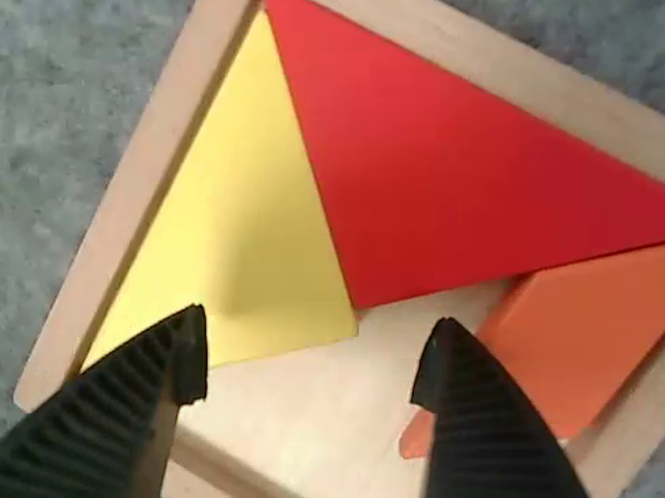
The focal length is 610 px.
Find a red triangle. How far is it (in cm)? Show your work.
Pixel: (449, 190)
Edges: (366, 305), (479, 89)
Apparent size = √((479 - 366)² + (305 - 89)²) = 244 px
Actual size ≈ 4.8 cm
Distance = focal length × actual size / apparent size = 610 × 4.8 / 244 = 12.0 cm
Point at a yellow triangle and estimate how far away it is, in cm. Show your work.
Pixel: (236, 242)
Edges: (169, 187), (341, 272)
Apparent size = √((341 - 169)² + (272 - 187)²) = 192 px
Actual size ≈ 4.2 cm
Distance = focal length × actual size / apparent size = 610 × 4.2 / 192 = 13.3 cm
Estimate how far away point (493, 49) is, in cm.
11.4
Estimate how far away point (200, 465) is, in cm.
14.6
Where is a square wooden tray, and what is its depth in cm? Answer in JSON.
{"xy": [286, 463], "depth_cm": 14.3}
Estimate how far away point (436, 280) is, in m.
0.123
